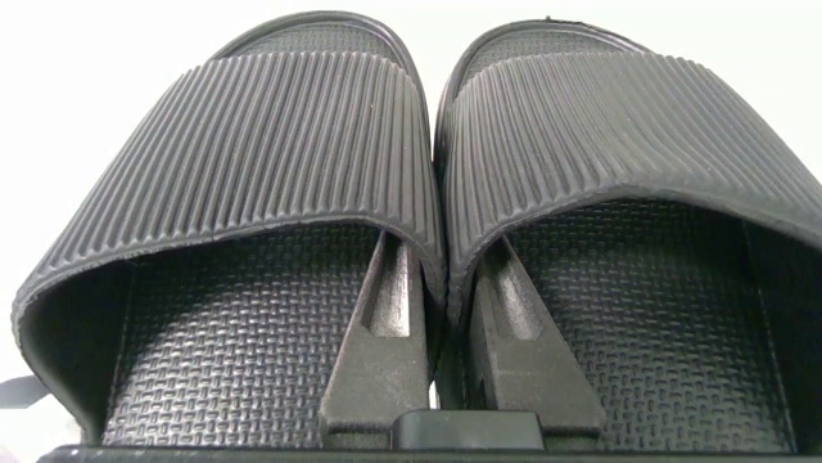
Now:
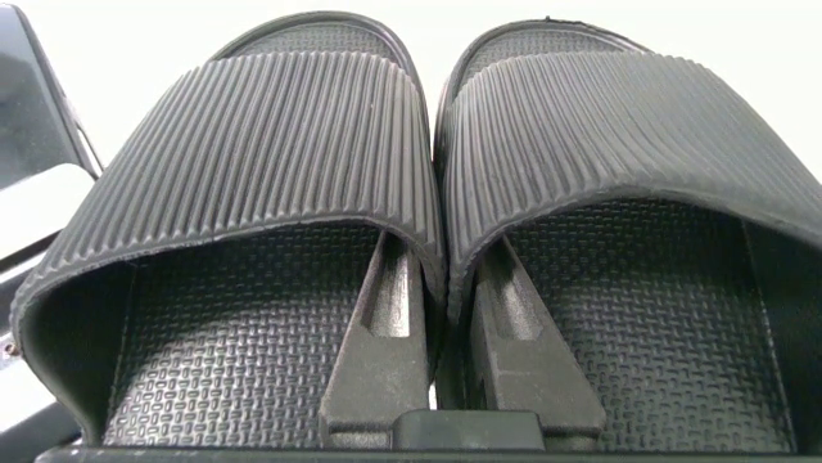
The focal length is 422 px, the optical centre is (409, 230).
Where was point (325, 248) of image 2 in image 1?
on the gripper
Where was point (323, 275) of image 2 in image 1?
moved
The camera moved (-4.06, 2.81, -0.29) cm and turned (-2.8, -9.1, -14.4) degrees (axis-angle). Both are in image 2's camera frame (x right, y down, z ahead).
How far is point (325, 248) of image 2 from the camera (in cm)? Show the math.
Same point in image 1: it moves with the camera, so can't triangulate
Depth by eye: about 10.4 cm
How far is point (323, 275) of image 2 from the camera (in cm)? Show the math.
Same point in image 1: it moved, so can't triangulate
Depth by eye: about 10.2 cm
